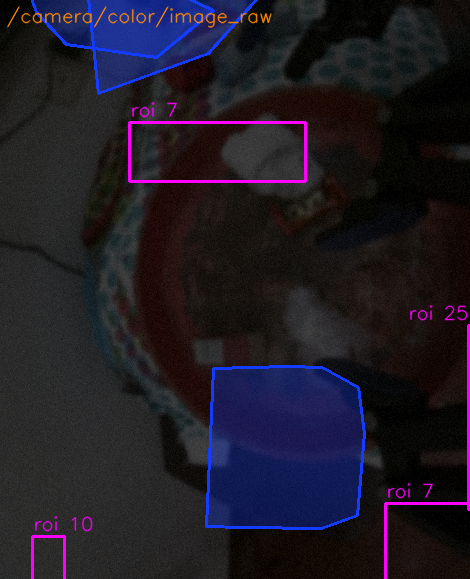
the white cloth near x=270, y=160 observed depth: 191 millimeters.
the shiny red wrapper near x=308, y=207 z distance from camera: 194 millimeters.
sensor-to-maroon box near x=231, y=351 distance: 217 millimeters.
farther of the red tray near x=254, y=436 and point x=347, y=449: The red tray near x=254, y=436.
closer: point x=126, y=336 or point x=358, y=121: Point x=358, y=121.
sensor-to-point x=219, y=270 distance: 261 millimeters.
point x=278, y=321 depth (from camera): 225 millimeters.
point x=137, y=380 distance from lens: 364 millimeters.
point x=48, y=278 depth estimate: 328 millimeters.
